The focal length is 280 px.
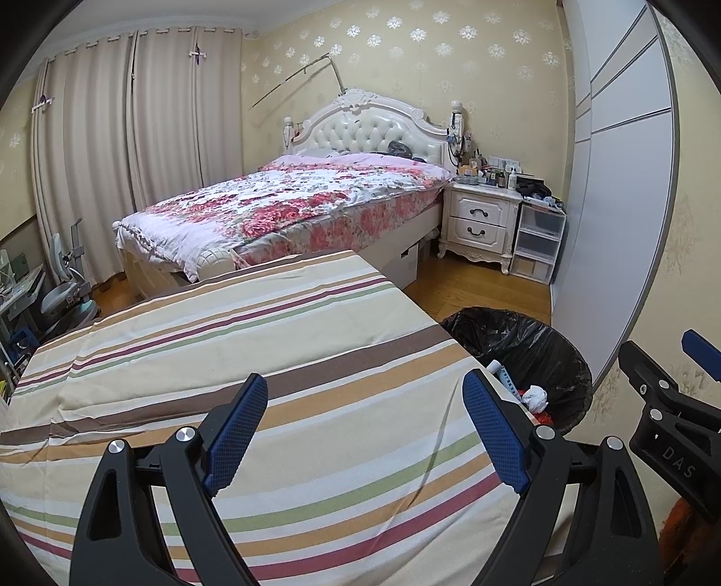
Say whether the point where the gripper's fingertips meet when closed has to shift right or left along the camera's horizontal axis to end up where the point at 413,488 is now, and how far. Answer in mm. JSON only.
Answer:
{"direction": "right", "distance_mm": 36}

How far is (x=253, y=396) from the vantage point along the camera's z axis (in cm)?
9.4

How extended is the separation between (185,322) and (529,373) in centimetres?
55.7

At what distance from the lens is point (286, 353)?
28.8 cm

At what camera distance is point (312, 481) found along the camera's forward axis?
0.17m

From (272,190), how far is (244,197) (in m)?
0.14

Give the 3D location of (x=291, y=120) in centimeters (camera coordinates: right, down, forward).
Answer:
(-80.2, -201.0, 248.1)

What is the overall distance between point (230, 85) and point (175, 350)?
341.6 cm

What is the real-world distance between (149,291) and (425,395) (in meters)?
1.70

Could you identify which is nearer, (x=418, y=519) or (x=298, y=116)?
(x=418, y=519)

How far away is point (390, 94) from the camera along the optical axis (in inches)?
74.51

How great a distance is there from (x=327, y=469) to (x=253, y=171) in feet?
11.52

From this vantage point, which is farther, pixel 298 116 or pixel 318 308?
pixel 298 116

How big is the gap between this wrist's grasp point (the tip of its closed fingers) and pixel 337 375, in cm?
13.8

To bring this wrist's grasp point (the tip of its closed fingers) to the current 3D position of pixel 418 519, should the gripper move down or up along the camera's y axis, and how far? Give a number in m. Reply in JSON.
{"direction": "down", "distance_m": 0.114}

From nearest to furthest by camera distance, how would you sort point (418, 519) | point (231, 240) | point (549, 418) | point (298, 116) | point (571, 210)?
1. point (418, 519)
2. point (549, 418)
3. point (231, 240)
4. point (571, 210)
5. point (298, 116)

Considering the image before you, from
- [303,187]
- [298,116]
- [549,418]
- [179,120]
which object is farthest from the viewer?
[298,116]

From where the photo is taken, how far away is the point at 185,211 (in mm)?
973

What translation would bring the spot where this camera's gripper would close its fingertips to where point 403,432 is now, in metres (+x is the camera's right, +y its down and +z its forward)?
(0.032, 0.071, 0.077)

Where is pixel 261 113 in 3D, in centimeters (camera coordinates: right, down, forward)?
(-124.1, -227.5, 258.4)

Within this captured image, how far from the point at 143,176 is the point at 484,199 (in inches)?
115.56

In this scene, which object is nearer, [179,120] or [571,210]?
[571,210]

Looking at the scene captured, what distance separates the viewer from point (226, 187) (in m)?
1.52

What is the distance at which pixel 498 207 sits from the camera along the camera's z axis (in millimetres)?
1564

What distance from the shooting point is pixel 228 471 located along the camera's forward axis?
0.209 ft

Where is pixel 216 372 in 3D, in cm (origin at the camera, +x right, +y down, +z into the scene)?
(-16.1, 7.5, 26.3)

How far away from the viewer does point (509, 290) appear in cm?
157.9
